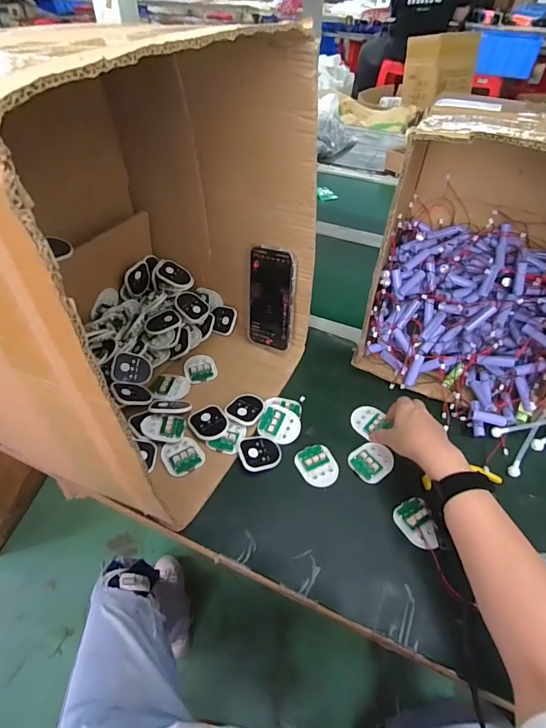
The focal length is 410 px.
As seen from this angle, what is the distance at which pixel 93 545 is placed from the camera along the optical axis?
47.20 inches

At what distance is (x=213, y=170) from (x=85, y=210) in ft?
0.648

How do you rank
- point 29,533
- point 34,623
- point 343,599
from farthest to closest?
1. point 29,533
2. point 34,623
3. point 343,599

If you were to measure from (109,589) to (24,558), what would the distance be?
718mm

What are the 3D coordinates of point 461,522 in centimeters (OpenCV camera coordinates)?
(18.8, 15.8, 40.3)

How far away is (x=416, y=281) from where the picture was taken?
25.36 inches

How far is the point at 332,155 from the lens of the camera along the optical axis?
1.299 m

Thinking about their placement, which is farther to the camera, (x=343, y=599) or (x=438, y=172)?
(x=438, y=172)

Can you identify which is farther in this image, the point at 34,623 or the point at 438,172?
the point at 34,623

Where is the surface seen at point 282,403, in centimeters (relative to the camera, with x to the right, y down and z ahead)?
(1.4, 5.9, 60.2)

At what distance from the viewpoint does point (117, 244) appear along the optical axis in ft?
2.057

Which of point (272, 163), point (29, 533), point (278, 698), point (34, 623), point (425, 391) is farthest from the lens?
point (29, 533)

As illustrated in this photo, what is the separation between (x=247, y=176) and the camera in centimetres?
54.8

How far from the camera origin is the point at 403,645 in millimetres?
403

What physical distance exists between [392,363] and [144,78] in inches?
20.38

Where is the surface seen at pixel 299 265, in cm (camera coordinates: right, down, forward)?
(3.9, -14.5, 59.8)

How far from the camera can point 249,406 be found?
0.587 metres

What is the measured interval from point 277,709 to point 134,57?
119.3 cm

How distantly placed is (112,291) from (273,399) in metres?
0.317

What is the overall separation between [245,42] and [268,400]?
0.431 m

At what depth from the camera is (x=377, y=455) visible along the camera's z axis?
21.51 inches

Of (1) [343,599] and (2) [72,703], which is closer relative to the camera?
(1) [343,599]

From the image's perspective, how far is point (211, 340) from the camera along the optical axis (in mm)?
686
